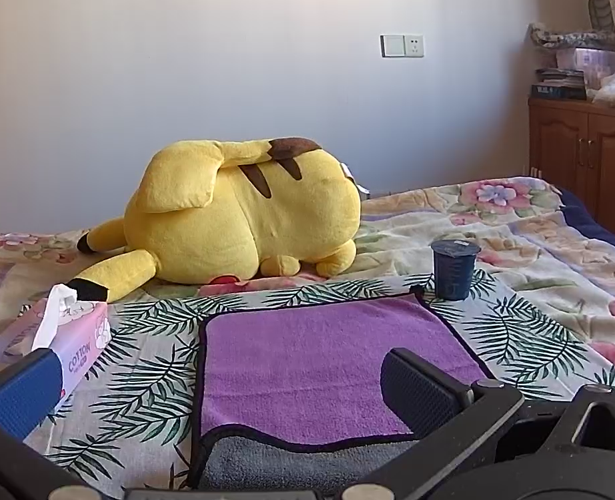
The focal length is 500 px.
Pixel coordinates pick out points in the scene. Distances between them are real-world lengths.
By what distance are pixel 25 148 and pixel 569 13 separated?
2.365m

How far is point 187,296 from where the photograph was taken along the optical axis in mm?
722

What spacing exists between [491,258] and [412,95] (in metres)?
1.160

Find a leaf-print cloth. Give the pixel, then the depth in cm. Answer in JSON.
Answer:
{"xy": [147, 363], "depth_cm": 51.0}

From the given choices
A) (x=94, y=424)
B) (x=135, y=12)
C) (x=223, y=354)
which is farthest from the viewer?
(x=135, y=12)

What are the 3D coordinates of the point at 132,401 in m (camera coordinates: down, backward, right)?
(0.148, -0.442, -0.164)

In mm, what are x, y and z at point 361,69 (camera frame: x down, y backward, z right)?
(-664, -1764, 215)

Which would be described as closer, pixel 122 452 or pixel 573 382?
pixel 122 452

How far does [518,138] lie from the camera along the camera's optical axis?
6.414 ft

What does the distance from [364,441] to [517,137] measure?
190.0 centimetres

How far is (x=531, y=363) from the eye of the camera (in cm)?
48.8

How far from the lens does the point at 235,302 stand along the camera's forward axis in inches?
25.97

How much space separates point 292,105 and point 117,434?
1543 millimetres

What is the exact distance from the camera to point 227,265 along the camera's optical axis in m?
0.757

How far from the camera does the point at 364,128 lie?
72.17 inches

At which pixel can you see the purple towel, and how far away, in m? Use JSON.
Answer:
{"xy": [321, 363], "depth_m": 0.502}

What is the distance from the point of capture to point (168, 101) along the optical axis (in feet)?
5.490

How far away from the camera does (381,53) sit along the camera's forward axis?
5.776 ft

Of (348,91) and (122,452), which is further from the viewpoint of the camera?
(348,91)
